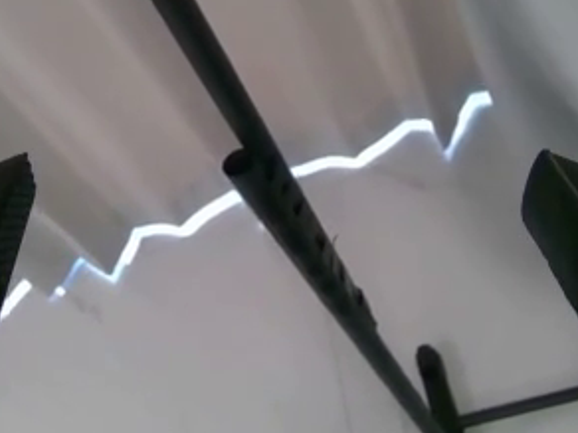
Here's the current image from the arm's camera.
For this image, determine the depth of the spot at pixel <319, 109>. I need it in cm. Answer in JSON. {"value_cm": 123.6}
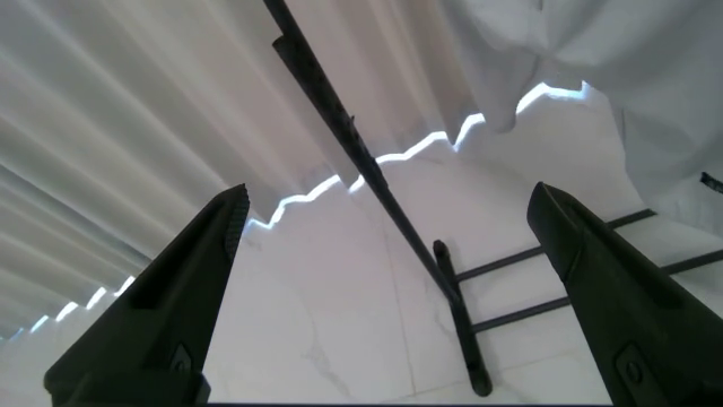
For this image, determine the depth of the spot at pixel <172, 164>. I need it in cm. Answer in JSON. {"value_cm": 126.6}
